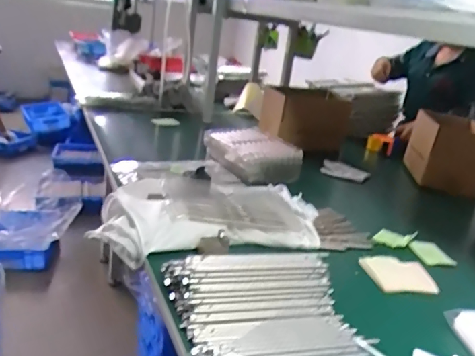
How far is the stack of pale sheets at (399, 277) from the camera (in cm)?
89.0
